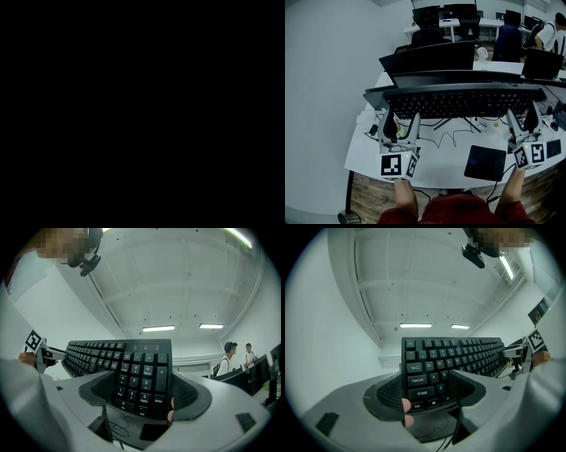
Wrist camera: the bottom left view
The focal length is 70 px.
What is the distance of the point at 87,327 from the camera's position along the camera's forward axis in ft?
4.67

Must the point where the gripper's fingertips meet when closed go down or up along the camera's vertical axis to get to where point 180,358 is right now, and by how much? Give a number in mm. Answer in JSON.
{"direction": "down", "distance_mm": 849}

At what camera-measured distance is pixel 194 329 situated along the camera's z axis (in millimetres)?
2666

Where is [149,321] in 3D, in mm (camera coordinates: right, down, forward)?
(346, -811, 2863)

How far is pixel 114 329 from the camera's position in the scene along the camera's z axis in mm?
2900

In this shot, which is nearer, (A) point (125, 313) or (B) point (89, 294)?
(B) point (89, 294)

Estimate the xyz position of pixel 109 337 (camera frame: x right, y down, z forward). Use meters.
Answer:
(-1.155, -0.059, 2.251)

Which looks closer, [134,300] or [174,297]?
[174,297]

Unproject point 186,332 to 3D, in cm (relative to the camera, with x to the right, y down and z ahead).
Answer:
(227.0, -32.3, 292.5)

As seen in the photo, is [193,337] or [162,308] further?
[193,337]

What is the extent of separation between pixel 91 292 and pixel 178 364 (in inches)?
182.88

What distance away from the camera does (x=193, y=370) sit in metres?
2.65

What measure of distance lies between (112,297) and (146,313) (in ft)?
4.53

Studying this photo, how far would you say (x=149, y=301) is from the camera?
214.5cm

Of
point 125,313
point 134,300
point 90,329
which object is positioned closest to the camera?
point 90,329

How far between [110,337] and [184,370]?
12.056 ft

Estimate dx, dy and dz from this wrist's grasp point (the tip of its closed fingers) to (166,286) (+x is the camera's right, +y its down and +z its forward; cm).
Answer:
(74.2, -159.1, 144.7)

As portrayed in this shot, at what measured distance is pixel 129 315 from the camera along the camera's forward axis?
2.76 meters

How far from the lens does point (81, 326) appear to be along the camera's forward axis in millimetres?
1244

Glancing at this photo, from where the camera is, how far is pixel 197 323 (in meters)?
2.36

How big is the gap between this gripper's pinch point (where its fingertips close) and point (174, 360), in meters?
3.33

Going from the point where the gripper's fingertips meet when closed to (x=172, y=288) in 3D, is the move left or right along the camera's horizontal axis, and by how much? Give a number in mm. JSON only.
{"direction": "right", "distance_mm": 981}

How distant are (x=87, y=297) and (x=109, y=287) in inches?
29.92

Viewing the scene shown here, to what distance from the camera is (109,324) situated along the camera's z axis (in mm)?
2626

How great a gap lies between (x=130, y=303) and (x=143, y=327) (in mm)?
1164

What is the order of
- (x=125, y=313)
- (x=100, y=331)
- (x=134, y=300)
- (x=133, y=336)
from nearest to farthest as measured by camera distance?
(x=100, y=331)
(x=134, y=300)
(x=125, y=313)
(x=133, y=336)

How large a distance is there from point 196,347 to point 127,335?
383.0 cm
